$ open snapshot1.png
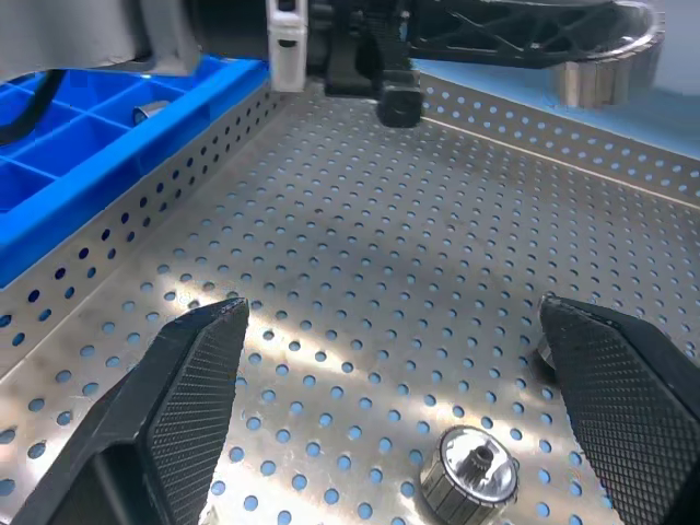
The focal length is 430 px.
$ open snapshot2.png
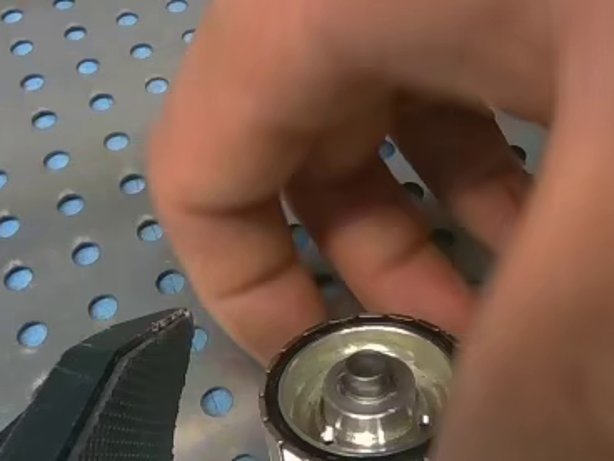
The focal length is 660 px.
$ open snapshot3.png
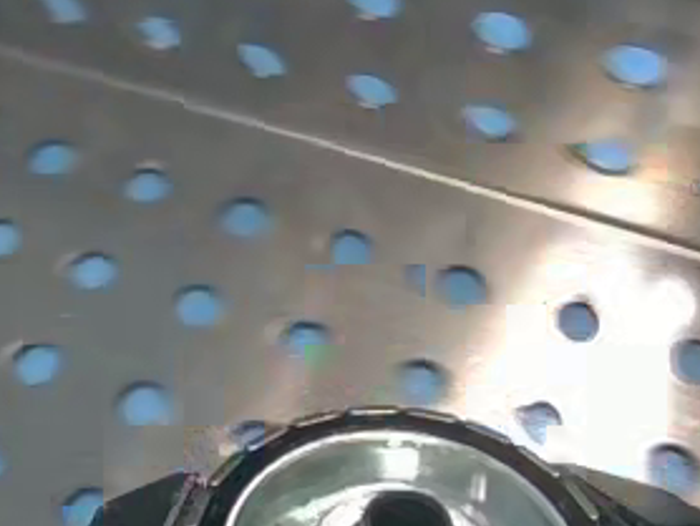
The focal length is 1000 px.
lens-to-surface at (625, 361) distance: 12.8 centimeters
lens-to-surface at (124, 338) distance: 13.0 centimeters
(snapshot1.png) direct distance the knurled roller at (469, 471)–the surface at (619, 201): 34.5 centimeters
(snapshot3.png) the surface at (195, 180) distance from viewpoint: 14.4 centimeters
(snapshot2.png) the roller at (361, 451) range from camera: 10.4 centimeters
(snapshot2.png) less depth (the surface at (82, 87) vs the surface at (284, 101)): the surface at (284, 101)
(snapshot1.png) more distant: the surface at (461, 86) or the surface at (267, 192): the surface at (461, 86)
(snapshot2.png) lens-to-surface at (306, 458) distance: 10.4 centimeters
